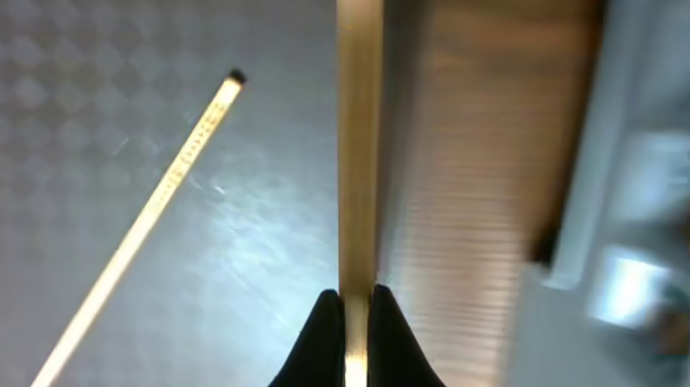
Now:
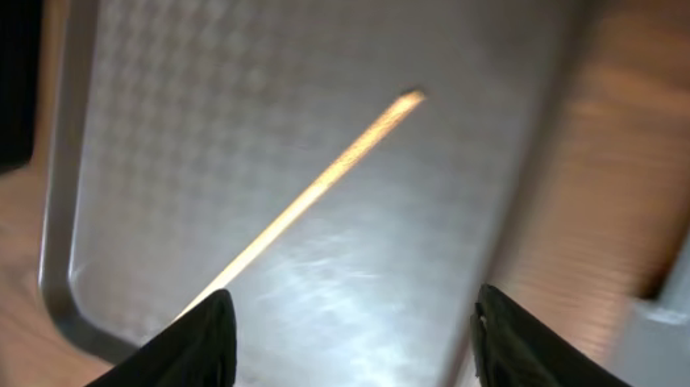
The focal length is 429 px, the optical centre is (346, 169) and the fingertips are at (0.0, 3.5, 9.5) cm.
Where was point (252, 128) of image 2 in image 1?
[48, 156]
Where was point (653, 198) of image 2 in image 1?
[527, 147]
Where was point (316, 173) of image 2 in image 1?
[145, 196]
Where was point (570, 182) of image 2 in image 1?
[435, 145]
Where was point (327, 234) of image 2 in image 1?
[177, 265]
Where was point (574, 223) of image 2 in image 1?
[450, 189]
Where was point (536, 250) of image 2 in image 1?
[412, 227]
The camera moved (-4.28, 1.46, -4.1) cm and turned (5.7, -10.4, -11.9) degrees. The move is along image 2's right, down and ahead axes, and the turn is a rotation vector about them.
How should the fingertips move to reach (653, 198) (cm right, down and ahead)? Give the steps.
Same point in image 1: (527, 147)
Lens distortion: small
Without the rotation = (527, 147) rotated by (-5.7, 10.4, 11.9) degrees = (624, 240)
Shift in y = 240 - 198 = 42 px
Pixels from centre = 240 - 169 = 71 px
Depth = (focal length * move down - pixels from centre * move ahead) / shift = (429 * 1.46 - 71 * (-4.1)) / 42 = (626.34 - (-291.1)) / 42 = 917.44 / 42 = 21.8 cm
Right of the camera: about 15.8 cm
Down from the camera: about 1.5 cm
Offset = (right, down, depth) - fingertips = (15.8, 1.5, 21.8) - (0.0, 3.5, 9.5) = (15.8, -2.0, 12.3) cm
If I closed now, would that point be between the fingertips? no
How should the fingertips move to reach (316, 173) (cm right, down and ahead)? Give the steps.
Same point in image 1: (145, 196)
Lens distortion: small
Without the rotation = (145, 196) rotated by (-5.7, 10.4, 11.9) degrees = (227, 204)
Shift in x = 227 - 316 = -89 px
Pixels from centre = 227 - 346 = -119 px
Depth = (focal length * move right - pixels from centre * move ahead) / shift = (429 * (-4.28) - (-119) * (-4.1)) / (-89) = (-1836.12 - 487.9) / (-89) = -2324.02 / (-89) = 26.1 cm
Right of the camera = (x - centre x) * depth / focal length = (316 - 346) * 26.1 / 429 = -1.8 cm
Down from the camera = (y - centre y) * depth / focal length = (173 - 169) * 26.1 / 429 = 0.2 cm
Offset = (right, down, depth) - fingertips = (-1.8, 0.2, 26.1) - (0.0, 3.5, 9.5) = (-1.8, -3.3, 16.6) cm
If I closed now, would that point be between the fingertips? no
